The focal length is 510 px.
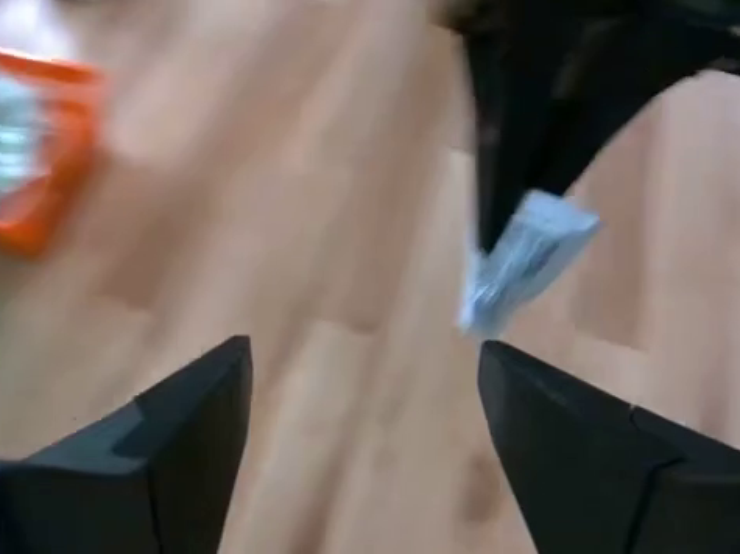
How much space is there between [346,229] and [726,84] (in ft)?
1.030

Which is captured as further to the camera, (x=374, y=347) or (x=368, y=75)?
(x=368, y=75)

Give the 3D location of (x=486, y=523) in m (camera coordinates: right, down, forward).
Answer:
(0.055, 0.117, 0.241)

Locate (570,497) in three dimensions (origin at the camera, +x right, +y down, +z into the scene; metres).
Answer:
(0.029, 0.032, 0.076)

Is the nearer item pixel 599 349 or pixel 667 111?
pixel 599 349

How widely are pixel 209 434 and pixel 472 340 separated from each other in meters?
0.226

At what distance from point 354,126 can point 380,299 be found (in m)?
0.130

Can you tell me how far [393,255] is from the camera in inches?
11.94

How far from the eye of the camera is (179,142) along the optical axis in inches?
12.91

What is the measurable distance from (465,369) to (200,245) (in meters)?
0.168

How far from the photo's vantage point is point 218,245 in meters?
0.296

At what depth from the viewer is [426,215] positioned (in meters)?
0.319

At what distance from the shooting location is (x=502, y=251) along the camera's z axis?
15.9 centimetres

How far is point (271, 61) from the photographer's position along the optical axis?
368 mm

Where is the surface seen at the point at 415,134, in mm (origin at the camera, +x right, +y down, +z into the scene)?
(30, -97, 348)

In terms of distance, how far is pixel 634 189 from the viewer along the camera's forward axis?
0.343 metres

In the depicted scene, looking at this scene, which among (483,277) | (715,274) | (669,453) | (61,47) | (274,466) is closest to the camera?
(669,453)

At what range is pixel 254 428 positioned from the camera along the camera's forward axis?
250 mm

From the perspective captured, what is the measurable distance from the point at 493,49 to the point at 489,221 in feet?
0.168

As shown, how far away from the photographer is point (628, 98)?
5.54 inches

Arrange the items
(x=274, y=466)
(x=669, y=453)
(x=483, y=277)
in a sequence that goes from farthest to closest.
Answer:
(x=274, y=466) → (x=483, y=277) → (x=669, y=453)

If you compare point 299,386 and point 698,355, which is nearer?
point 299,386
